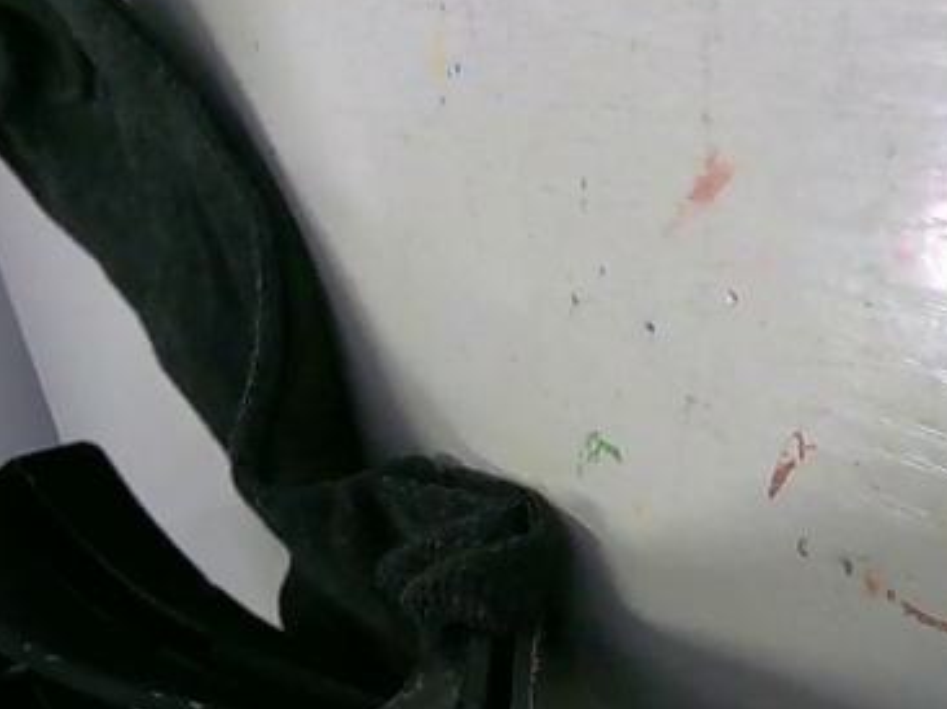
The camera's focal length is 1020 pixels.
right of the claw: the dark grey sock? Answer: No
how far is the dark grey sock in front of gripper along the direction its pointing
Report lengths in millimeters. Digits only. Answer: 9
